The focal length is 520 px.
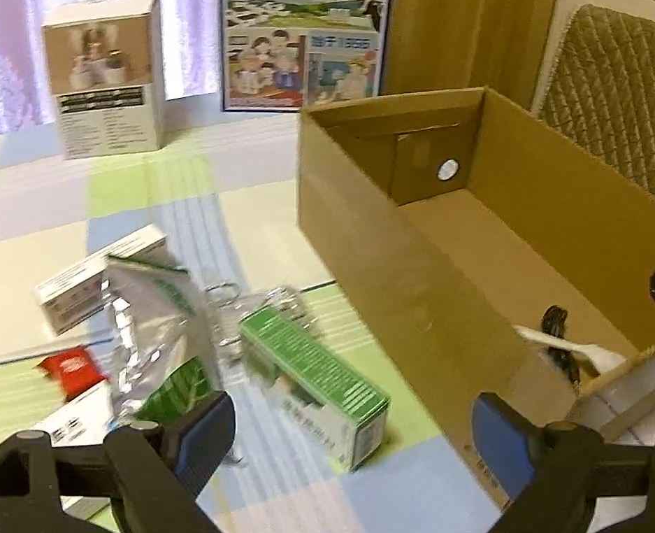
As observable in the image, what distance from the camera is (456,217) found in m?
0.54

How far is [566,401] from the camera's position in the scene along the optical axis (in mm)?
217

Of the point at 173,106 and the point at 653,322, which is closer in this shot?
the point at 653,322

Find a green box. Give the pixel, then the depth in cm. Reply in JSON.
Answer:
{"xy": [317, 379], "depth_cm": 31.1}

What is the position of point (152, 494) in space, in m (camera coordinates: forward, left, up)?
(0.074, 0.028, -0.036)

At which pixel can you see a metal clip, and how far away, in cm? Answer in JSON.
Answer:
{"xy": [226, 295], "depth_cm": 43.8}

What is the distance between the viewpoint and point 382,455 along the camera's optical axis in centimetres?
33.0

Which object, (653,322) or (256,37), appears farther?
(256,37)

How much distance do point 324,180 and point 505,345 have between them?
220 millimetres

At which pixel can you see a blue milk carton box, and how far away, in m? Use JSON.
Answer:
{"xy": [306, 15], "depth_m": 0.626}

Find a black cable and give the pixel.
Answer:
(558,320)

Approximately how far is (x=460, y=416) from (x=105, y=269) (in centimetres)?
28.8

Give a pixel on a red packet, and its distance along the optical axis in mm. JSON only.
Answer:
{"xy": [70, 372], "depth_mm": 344}

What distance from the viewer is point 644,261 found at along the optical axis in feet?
1.24

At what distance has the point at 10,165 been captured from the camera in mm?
593

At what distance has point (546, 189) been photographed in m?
0.47

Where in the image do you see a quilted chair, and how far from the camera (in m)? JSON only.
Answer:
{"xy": [652, 110], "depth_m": 0.739}

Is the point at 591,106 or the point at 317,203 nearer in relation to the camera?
the point at 317,203

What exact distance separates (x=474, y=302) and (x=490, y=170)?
31.1cm

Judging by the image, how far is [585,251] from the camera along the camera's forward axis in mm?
441

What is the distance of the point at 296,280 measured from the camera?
45.9 cm

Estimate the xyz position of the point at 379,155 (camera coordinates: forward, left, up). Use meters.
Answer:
(0.499, -0.050, 0.107)

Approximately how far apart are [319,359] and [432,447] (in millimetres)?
100
